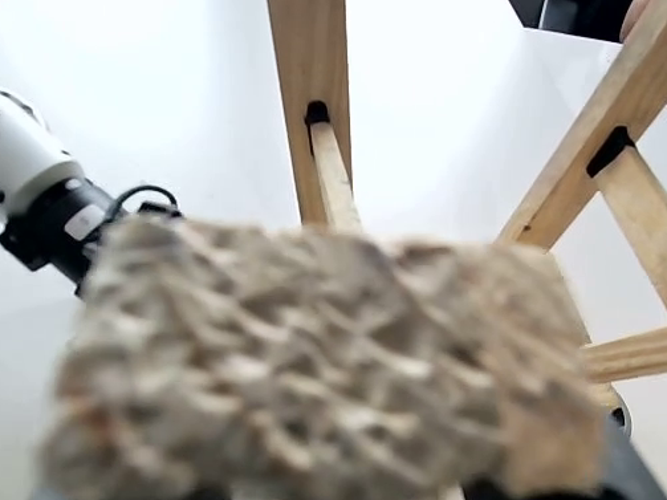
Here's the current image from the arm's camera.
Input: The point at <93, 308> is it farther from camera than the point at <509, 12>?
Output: No.
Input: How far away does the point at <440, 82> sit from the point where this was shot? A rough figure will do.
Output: 0.55 m.
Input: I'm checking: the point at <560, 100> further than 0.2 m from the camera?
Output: Yes.
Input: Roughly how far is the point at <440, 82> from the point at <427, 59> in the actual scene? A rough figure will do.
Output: 0.05 m.
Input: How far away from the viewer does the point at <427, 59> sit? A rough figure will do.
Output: 0.58 m.
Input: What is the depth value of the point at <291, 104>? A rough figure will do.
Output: 0.13 m.
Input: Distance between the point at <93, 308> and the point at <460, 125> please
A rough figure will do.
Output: 0.51 m.
